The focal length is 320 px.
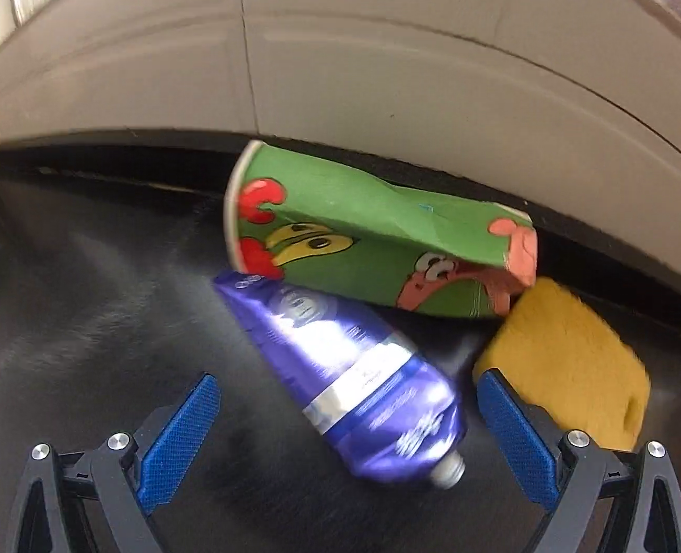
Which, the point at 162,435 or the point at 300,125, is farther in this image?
the point at 300,125

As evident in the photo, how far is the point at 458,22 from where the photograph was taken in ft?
0.312

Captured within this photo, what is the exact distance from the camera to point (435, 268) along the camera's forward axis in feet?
0.436

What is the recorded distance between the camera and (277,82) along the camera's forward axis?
0.144m

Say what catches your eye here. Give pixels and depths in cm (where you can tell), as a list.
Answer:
- yellow sponge [574,367]: 11.8 cm
- crushed green cup [370,253]: 13.2 cm
- black counter [57,320]
- purple tube [344,388]: 12.7 cm

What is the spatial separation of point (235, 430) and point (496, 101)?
19.2 cm

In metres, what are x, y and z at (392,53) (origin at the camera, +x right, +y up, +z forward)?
(0.022, 0.099, 0.117)

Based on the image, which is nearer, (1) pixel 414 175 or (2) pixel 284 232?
(2) pixel 284 232

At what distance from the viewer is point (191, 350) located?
14.8 centimetres

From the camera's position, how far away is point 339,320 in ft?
0.470

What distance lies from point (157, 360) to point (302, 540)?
113mm

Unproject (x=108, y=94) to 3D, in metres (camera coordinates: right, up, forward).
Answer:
(-0.171, 0.136, 0.162)

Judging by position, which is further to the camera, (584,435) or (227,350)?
(227,350)

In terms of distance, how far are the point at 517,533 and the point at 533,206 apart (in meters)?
0.175

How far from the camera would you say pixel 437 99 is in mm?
130

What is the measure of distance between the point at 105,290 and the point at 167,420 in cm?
13.4

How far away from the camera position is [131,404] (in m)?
0.130

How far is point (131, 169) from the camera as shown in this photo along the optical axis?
0.679ft
